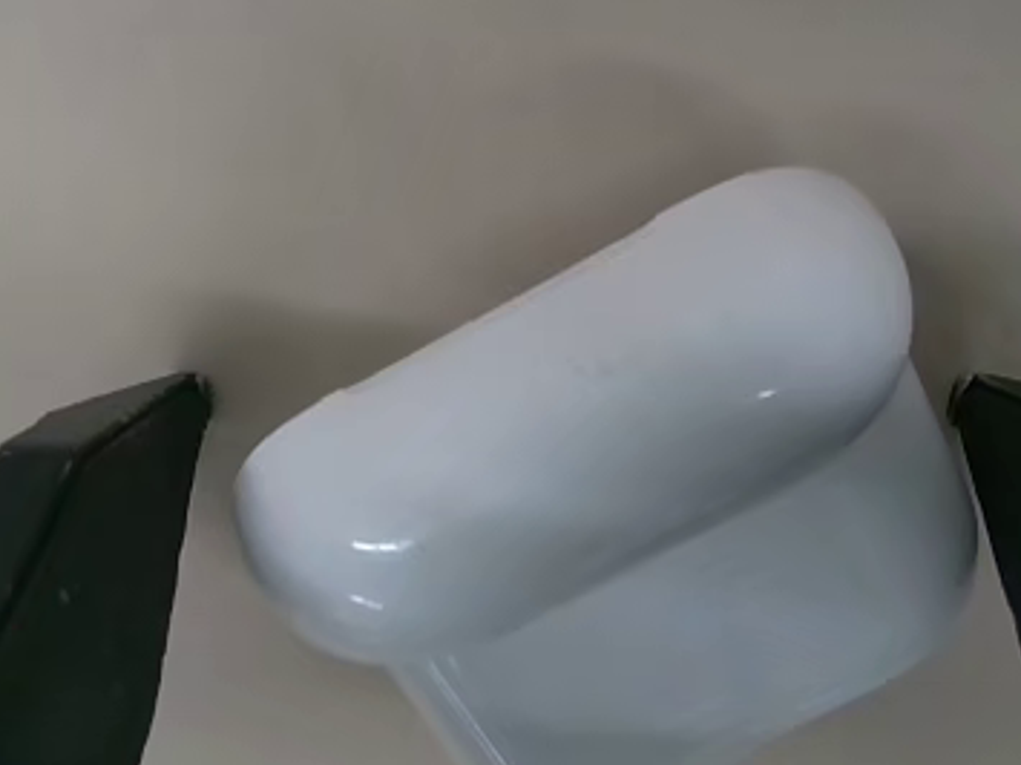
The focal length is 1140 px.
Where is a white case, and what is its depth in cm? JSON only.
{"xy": [706, 588], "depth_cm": 9.0}
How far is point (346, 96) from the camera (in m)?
0.097
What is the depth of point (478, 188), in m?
0.099
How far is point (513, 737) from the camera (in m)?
0.092
